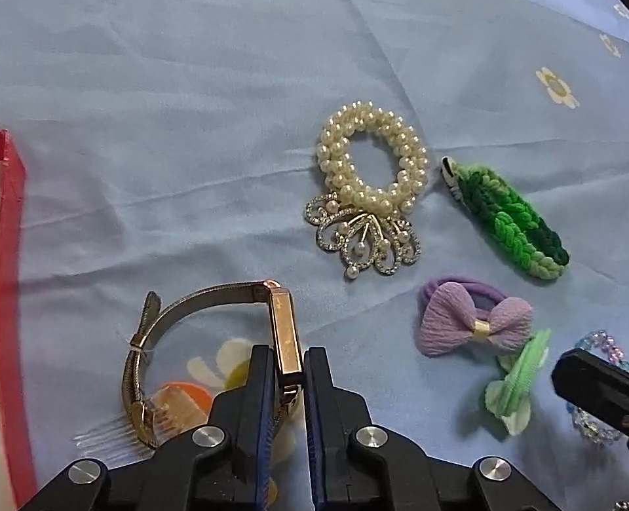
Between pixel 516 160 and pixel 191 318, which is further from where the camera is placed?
pixel 516 160

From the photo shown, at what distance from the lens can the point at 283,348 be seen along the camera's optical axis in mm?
122

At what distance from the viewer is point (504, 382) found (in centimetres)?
14.7

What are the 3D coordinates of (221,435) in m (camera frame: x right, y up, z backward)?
(-0.019, -0.038, -0.078)

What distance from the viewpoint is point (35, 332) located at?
12.2cm

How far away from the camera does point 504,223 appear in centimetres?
18.4

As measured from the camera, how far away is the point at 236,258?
155 millimetres

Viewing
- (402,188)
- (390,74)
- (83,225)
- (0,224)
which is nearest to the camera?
(0,224)

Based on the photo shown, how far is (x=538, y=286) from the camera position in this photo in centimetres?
18.7

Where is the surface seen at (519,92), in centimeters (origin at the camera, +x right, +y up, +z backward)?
(15.7, 12.2, -26.0)

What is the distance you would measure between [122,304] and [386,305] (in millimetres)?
102

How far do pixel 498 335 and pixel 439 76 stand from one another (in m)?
0.17

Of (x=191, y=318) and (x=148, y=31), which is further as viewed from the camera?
(x=148, y=31)

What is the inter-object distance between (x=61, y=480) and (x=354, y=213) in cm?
14.5

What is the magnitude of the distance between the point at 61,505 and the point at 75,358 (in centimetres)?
8.2

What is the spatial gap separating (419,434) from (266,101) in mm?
166

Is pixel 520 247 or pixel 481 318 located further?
pixel 520 247

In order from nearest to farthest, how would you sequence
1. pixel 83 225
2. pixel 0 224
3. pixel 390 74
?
pixel 0 224
pixel 83 225
pixel 390 74

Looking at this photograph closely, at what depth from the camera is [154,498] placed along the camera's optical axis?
5.9 cm

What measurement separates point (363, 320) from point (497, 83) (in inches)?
8.43

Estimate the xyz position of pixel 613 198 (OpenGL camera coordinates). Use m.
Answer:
(0.228, 0.043, -0.243)

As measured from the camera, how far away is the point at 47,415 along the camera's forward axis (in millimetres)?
110

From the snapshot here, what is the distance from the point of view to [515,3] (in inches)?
13.80
